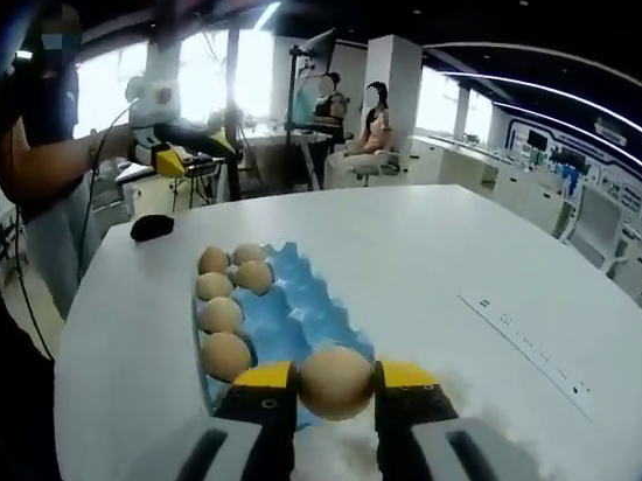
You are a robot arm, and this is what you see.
**Question:** Compute the depth of the spot at (509,231) in camera coordinates. Use a full sentence.
**Answer:** The spot at (509,231) sits 52 centimeters from the camera.

**Question:** Compute the depth of the spot at (460,78) in camera coordinates. Use a full sentence.
**Answer:** The spot at (460,78) sits 455 centimeters from the camera.

**Question:** Compute the depth of the spot at (392,285) in camera coordinates. Use a full sentence.
**Answer:** The spot at (392,285) sits 32 centimeters from the camera.

**Question:** Compute the depth of the spot at (517,185) in camera coordinates. Use a full sentence.
**Answer:** The spot at (517,185) sits 177 centimeters from the camera.

**Question:** Compute the depth of the spot at (353,381) in camera coordinates. Use a full sentence.
**Answer:** The spot at (353,381) sits 9 centimeters from the camera.

**Question:** Compute the depth of the spot at (477,299) in camera coordinates. Use a full sentence.
**Answer:** The spot at (477,299) sits 30 centimeters from the camera.

